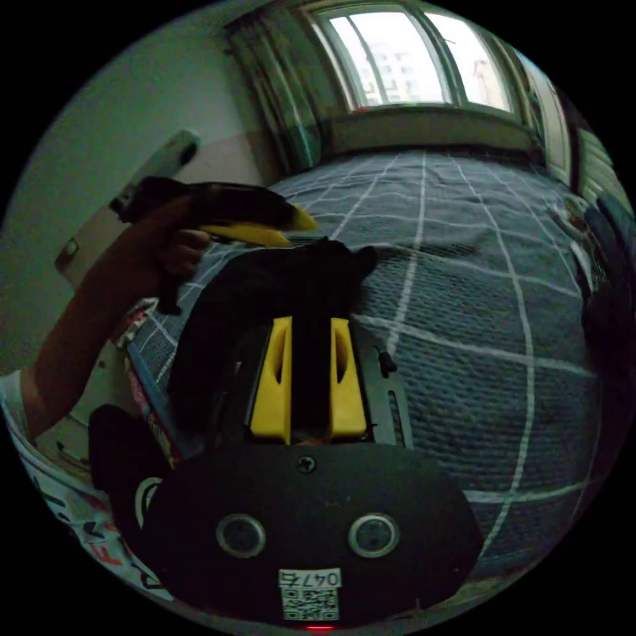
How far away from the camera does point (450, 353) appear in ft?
0.732

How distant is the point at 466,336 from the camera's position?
22.8 cm

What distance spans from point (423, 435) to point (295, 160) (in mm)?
2297

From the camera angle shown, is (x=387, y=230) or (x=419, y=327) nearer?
(x=419, y=327)

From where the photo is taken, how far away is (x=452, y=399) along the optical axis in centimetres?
18.8

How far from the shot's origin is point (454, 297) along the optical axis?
0.272m

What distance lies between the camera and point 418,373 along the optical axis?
0.727ft

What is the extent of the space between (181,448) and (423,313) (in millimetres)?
476

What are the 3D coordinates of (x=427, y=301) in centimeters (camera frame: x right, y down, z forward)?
(18.4, -3.8, 28.3)

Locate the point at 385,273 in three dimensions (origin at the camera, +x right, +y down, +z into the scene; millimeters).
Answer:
(131, -97, 343)

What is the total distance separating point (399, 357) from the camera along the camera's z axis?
0.794ft

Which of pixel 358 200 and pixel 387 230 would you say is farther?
pixel 358 200

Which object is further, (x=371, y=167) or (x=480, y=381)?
(x=371, y=167)

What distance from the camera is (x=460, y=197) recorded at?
1.552 feet

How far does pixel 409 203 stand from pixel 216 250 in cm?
81.8

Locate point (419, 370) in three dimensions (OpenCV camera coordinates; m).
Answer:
(0.134, 0.063, 0.223)

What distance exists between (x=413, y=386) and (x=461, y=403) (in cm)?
6.9

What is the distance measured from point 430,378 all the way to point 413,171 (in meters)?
1.118

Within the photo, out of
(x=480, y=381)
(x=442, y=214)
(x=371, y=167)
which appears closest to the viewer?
(x=480, y=381)

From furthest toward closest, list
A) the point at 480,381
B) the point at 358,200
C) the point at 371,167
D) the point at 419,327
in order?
the point at 371,167, the point at 358,200, the point at 419,327, the point at 480,381

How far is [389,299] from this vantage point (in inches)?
11.99

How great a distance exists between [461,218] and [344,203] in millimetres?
416

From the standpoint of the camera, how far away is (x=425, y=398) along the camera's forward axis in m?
0.201
